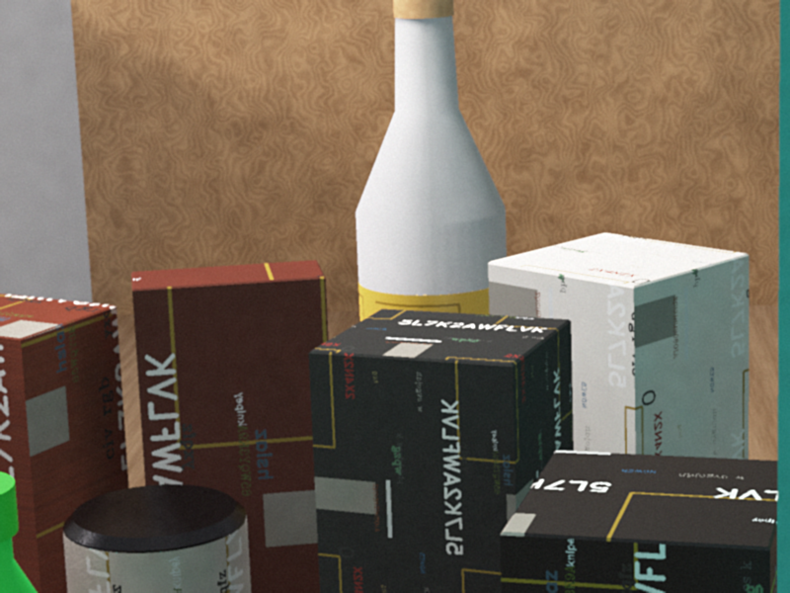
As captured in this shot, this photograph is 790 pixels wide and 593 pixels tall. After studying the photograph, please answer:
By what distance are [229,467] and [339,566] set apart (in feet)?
0.72

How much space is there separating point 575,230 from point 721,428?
2.479ft

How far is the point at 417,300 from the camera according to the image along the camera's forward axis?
1013mm

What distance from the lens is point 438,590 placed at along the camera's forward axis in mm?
705

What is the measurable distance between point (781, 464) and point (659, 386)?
52.8 centimetres

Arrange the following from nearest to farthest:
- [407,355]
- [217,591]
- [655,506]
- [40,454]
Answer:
1. [655,506]
2. [407,355]
3. [217,591]
4. [40,454]

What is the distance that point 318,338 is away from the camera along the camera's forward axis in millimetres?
922

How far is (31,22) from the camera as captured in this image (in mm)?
3821

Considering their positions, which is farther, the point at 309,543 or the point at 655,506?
the point at 309,543

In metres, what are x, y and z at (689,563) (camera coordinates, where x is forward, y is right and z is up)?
(0.555, 0.080, -0.073)

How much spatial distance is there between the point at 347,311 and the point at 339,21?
23.1 centimetres

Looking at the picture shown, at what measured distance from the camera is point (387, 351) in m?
0.70

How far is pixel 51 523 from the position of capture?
91.4 cm

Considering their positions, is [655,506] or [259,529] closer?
[655,506]

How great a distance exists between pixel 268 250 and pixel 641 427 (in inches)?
33.18

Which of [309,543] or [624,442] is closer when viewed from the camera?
[624,442]

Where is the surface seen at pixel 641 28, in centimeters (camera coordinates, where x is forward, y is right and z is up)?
(156.6, 18.9, 20.5)

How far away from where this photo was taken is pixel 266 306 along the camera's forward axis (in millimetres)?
915

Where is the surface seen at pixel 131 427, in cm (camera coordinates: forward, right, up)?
(133.9, -17.2, -8.6)

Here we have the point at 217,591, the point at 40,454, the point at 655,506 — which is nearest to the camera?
the point at 655,506

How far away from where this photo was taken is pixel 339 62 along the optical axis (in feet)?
5.23

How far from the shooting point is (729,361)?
2.806 ft

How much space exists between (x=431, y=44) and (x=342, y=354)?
34.2cm
